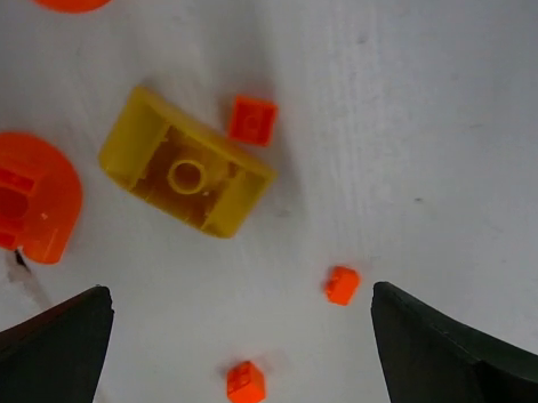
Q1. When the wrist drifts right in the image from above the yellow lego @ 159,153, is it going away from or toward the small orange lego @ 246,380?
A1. toward

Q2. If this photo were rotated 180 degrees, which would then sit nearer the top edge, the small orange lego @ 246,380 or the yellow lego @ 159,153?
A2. the small orange lego

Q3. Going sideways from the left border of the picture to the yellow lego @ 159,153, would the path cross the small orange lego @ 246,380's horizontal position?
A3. no

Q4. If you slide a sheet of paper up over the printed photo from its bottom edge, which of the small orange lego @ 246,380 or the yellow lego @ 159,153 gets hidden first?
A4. the small orange lego

